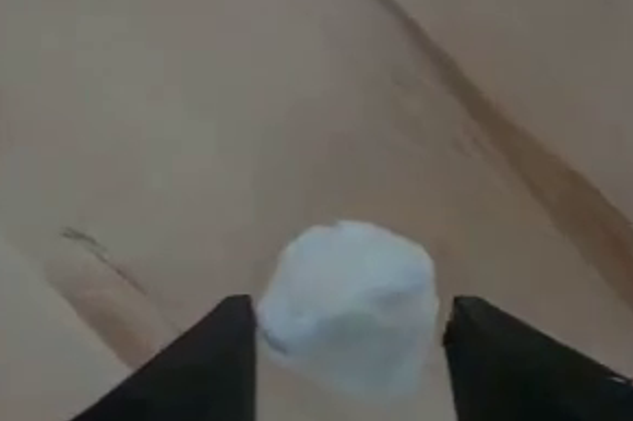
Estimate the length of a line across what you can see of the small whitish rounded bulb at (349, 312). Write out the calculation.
Physical size ≈ 2.8 cm
Endpoints: (322, 380), (383, 228)
Apparent size = √((383 - 322)² + (380 - 228)²) = 164 px
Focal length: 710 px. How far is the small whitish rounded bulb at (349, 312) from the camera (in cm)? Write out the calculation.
Distance from the camera = focal length × physical size / apparent size = 710 × 2.8 / 164 = 12.1 cm
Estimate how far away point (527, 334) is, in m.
0.090
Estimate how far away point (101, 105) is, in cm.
14.5
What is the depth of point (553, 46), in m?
0.126
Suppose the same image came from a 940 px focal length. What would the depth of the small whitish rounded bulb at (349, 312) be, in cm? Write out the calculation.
Distance from the camera = focal length × physical size / apparent size = 940 × 2.8 / 164 = 16.0 cm
